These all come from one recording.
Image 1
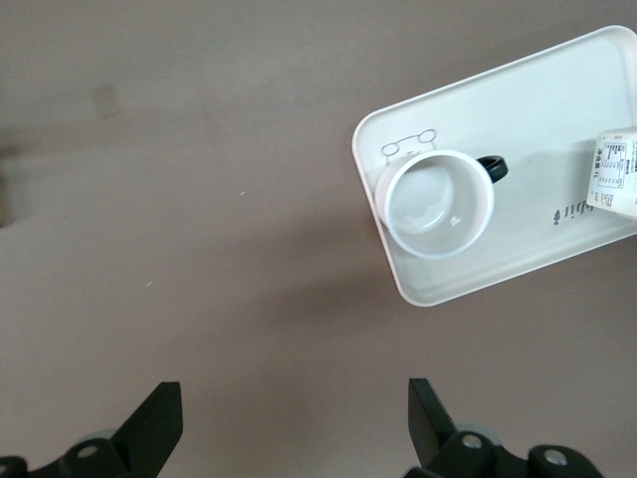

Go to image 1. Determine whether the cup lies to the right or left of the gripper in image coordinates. right
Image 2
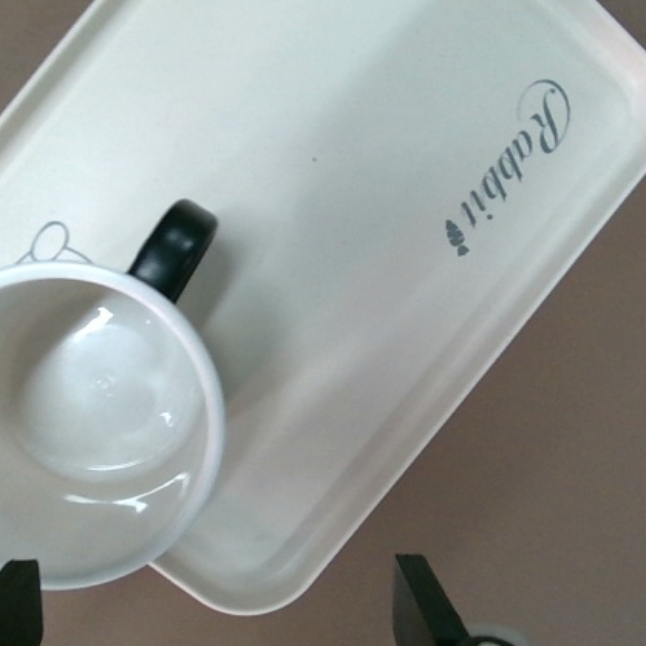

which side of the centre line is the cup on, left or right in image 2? left
